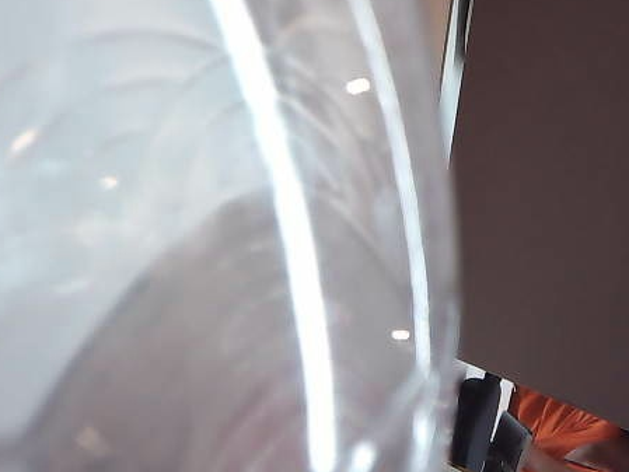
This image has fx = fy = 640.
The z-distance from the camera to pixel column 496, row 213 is 539 millimetres.
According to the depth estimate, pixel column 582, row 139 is 470 millimetres from the camera.
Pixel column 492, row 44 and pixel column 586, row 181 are 127 millimetres apart.
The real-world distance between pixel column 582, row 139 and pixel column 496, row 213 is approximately 98 millimetres.
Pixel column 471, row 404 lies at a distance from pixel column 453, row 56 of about 551 millimetres.
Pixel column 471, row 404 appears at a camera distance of 914 millimetres.
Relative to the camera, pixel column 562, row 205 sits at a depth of 500 millimetres.
